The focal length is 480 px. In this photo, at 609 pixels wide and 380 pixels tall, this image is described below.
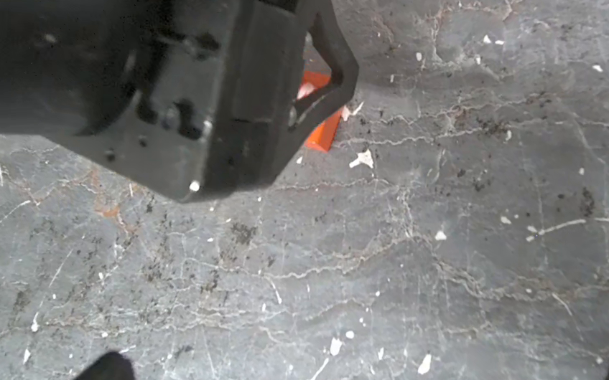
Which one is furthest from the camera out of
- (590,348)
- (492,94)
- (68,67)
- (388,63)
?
(388,63)

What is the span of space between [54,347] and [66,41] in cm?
19.9

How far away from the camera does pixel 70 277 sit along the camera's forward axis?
0.269 m

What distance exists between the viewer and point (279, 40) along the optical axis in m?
0.119

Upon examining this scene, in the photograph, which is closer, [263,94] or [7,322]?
[263,94]

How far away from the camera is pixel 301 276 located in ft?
0.721

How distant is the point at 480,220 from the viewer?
19.2 centimetres

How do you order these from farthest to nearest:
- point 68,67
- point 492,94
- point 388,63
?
point 388,63 → point 492,94 → point 68,67

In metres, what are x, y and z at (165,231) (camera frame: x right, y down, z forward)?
(-0.065, 0.016, 0.252)

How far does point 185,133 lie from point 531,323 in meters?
0.141

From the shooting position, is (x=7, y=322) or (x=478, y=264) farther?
(x=7, y=322)

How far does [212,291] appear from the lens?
0.236m

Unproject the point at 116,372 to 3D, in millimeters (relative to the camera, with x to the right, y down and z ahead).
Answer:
(-33, 30, 101)

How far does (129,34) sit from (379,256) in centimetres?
13.1

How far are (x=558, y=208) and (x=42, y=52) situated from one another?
0.174m

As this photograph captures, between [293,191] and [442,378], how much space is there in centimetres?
9.5

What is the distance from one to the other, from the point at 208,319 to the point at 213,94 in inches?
5.63

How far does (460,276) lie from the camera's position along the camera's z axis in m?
0.192

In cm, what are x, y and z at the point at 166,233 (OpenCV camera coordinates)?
(-6.4, 1.7, 25.1)

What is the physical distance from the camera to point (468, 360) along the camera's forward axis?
187 mm

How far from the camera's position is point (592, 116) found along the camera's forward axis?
0.590 ft

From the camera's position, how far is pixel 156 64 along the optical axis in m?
0.122

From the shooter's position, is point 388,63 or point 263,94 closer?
point 263,94
